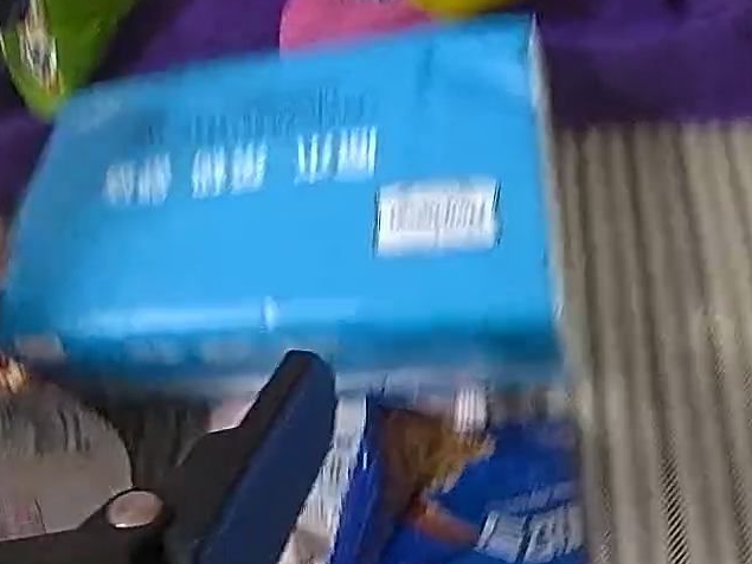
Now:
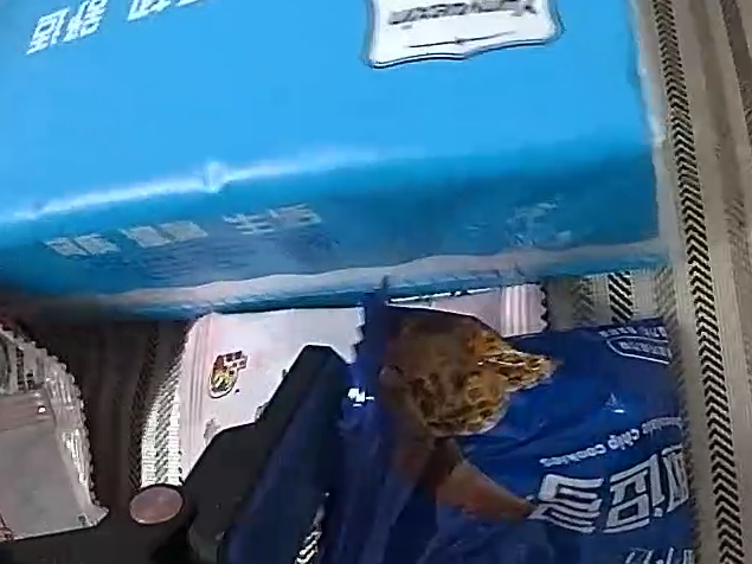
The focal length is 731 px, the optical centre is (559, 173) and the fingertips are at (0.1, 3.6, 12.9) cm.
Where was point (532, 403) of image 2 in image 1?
[478, 467]
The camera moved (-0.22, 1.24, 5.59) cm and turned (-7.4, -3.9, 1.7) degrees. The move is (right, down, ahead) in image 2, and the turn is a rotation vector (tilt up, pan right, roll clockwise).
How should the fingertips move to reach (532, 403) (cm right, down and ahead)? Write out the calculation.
Same point in image 1: (478, 467)
Lens distortion: too large to triangulate
Estimated depth ≈ 10.6 cm
Right of the camera ≈ -0.4 cm
Down from the camera ≈ 3.5 cm
Offset = (right, down, depth) - fingertips = (-0.4, 3.5, 10.6) - (0.1, 3.6, 12.9) = (-0.5, -0.1, -2.3) cm
Would the fingertips close on that exact spot? yes
